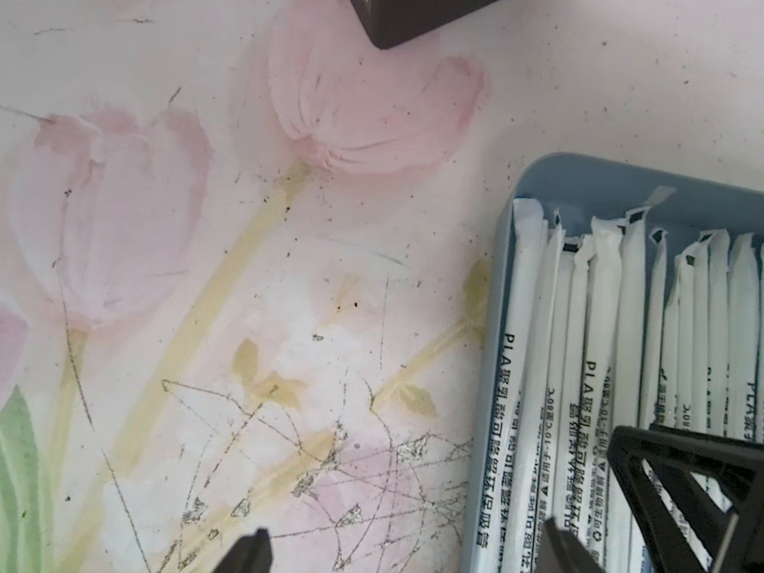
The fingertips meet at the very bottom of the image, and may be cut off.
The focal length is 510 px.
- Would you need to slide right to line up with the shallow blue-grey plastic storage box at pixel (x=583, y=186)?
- yep
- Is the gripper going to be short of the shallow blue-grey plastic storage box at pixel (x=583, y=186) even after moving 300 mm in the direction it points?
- nope
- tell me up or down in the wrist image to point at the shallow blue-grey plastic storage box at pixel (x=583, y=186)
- up
